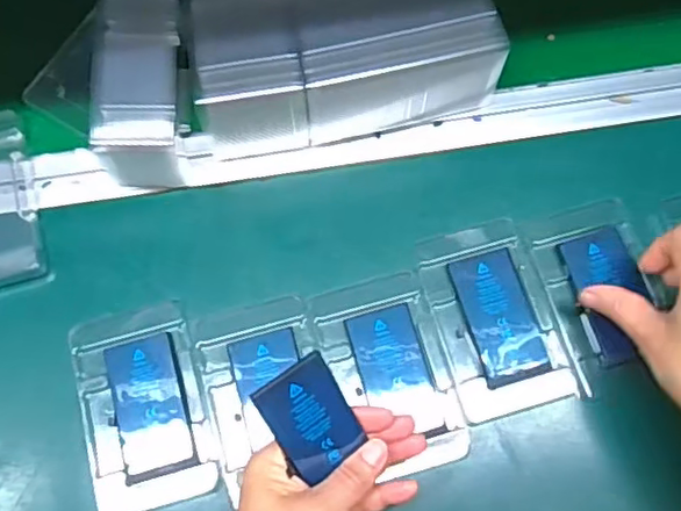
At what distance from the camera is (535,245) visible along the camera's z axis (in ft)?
1.578

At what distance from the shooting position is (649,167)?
1.711 feet

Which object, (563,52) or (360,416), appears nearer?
(360,416)

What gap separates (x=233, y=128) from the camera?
1.687 ft

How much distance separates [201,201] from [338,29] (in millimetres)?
155

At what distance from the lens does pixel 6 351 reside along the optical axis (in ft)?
1.530

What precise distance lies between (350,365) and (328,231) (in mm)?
96

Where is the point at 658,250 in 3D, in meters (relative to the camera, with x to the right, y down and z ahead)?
(0.194, -0.003, 0.424)

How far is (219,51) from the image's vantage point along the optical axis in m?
0.455

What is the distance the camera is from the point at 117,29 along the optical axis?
0.453 metres

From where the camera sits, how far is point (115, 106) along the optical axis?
17.18 inches

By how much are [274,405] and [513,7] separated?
0.782m

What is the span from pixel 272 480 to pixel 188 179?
0.753 feet

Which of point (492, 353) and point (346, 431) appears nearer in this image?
point (346, 431)

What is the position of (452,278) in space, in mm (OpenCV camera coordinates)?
(77, 16, 475)

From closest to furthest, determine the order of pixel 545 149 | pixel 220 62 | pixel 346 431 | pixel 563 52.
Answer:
pixel 346 431 < pixel 220 62 < pixel 545 149 < pixel 563 52

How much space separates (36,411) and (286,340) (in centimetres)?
16.9

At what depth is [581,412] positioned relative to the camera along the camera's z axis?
0.453 meters

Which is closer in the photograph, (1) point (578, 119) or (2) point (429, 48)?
(2) point (429, 48)

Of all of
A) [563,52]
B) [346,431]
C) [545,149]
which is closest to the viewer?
[346,431]

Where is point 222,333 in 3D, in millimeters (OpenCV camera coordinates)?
(-79, 52, 462)

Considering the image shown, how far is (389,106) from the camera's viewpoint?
0.511 metres

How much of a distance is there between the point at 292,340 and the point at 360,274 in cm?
6.6
